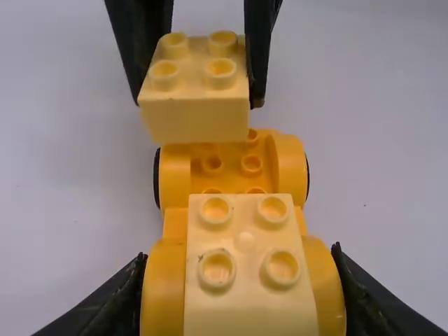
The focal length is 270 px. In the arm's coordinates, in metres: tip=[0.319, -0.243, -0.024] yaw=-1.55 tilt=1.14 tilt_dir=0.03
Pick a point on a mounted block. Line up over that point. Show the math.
Mounted block: pixel (245, 242)
Where the gripper would land: (231, 269)
Offset right in the image: about 0.004 m
Offset up in the image: about -0.002 m
Image right, in the arm's axes = (cos(yaw), sin(yaw)) = (cos(-1.55), sin(-1.55)) = (0.021, -1.000)
Image up, in the arm's axes = (-sin(yaw), cos(yaw)) = (1.000, 0.021)
Move = offset right * image right + offset up * image up = 0.004 * (0.021, -1.000) + (-0.002) * (1.000, 0.021) = (-0.002, -0.004) m
New position = tip + move = (0.319, -0.243) + (-0.002, -0.004) = (0.317, -0.247) m
Distance to move = sqrt((-0.002)^2 + (-0.004)^2) = 0.004 m
Lined up already (within 0.02 m)? 0.004 < 0.02, so yes
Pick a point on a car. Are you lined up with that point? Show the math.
Car: pixel (174, 178)
Where the gripper would land: (231, 269)
Offset right in the image: about -0.019 m
Offset up in the image: about 0.025 m
Image right, in the arm's axes = (cos(yaw), sin(yaw)) = (cos(-1.55), sin(-1.55)) = (0.021, -1.000)
Image up, in the arm's axes = (-sin(yaw), cos(yaw)) = (1.000, 0.021)
Move = offset right * image right + offset up * image up = -0.019 * (0.021, -1.000) + 0.025 * (1.000, 0.021) = (0.025, 0.020) m
New position = tip + move = (0.319, -0.243) + (0.025, 0.020) = (0.344, -0.223) m
Distance to move = sqrt(0.025^2 + 0.020^2) = 0.032 m
Lined up (within 0.02 m)? 0.032 >= 0.02, so no
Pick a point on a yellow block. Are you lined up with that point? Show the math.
Yellow block: pixel (197, 122)
Where the gripper would land: (231, 269)
Offset right in the image: about -0.009 m
Offset up in the image: about 0.033 m
Image right, in the arm's axes = (cos(yaw), sin(yaw)) = (cos(-1.55), sin(-1.55)) = (0.021, -1.000)
Image up, in the arm's axes = (-sin(yaw), cos(yaw)) = (1.000, 0.021)
Move = offset right * image right + offset up * image up = -0.009 * (0.021, -1.000) + 0.033 * (1.000, 0.021) = (0.033, 0.010) m
New position = tip + move = (0.319, -0.243) + (0.033, 0.010) = (0.352, -0.233) m
Distance to move = sqrt(0.033^2 + 0.010^2) = 0.034 m
Lined up (within 0.02 m)? 0.034 >= 0.02, so no
